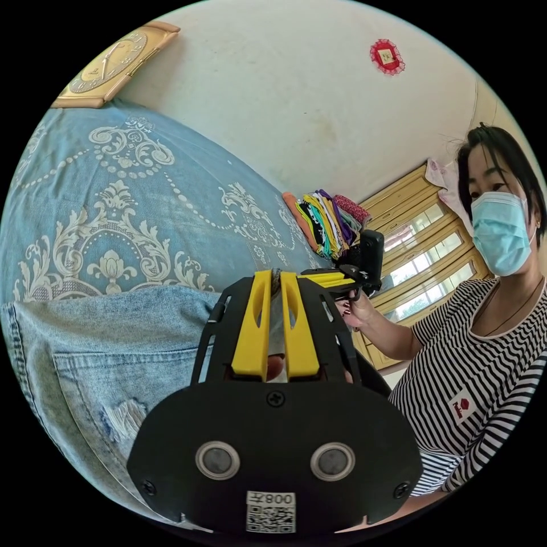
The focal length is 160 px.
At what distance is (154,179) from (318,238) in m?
0.817

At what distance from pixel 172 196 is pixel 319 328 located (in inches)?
13.50

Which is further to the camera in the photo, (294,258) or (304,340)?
(294,258)

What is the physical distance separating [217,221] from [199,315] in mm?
242

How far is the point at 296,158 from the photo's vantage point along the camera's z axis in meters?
0.805

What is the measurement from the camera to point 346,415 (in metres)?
0.041

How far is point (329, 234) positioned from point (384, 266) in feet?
3.638

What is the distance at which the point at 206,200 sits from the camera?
1.099ft

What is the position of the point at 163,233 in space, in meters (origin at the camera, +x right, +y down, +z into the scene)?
(-0.178, -0.073, 0.210)

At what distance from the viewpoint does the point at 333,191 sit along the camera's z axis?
124.8 centimetres

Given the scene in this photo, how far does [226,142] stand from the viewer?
1.839ft

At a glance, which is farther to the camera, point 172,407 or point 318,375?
point 318,375

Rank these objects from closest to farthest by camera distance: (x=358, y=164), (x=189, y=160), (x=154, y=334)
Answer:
(x=154, y=334) → (x=189, y=160) → (x=358, y=164)

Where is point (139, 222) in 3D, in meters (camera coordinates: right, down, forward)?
(-0.206, -0.086, 0.179)

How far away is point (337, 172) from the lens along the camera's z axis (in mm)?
1026

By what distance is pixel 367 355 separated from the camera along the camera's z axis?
1.624 metres

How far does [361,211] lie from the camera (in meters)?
1.127

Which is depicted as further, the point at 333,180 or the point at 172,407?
the point at 333,180

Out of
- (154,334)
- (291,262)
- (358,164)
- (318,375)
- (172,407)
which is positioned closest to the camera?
(172,407)

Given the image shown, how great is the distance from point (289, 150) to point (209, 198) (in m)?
0.697

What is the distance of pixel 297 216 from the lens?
0.915 m

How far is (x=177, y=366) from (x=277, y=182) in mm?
1098

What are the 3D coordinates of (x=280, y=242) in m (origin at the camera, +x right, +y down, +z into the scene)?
(0.016, -0.136, 0.572)
